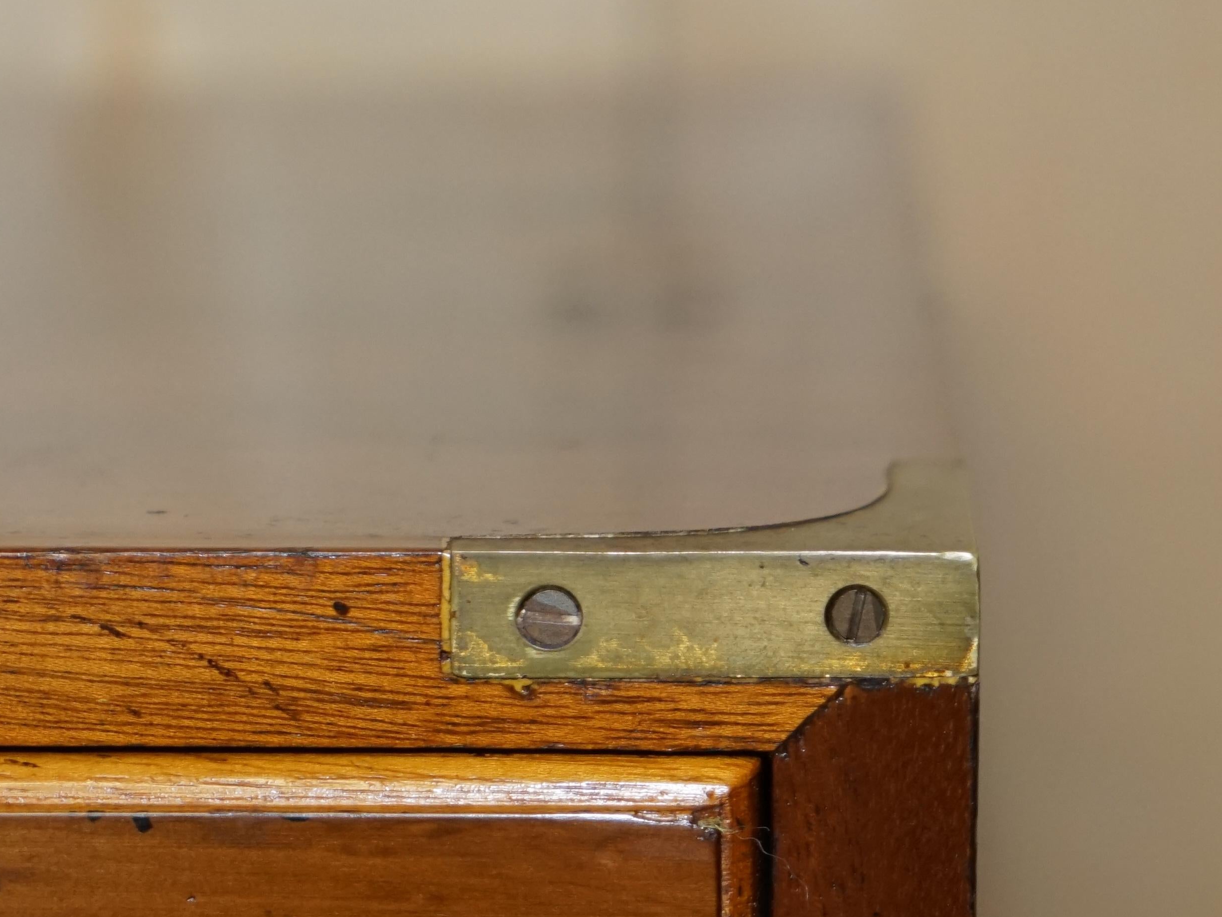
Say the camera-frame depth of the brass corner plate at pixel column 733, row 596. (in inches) About 9.2 inches
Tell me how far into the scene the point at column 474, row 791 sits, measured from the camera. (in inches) About 9.3 inches
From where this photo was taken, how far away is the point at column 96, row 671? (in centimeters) About 23.6 centimeters
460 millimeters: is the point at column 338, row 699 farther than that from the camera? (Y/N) N
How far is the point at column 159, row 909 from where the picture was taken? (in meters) About 0.236 meters
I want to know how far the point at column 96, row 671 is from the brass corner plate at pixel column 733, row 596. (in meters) About 0.067 meters
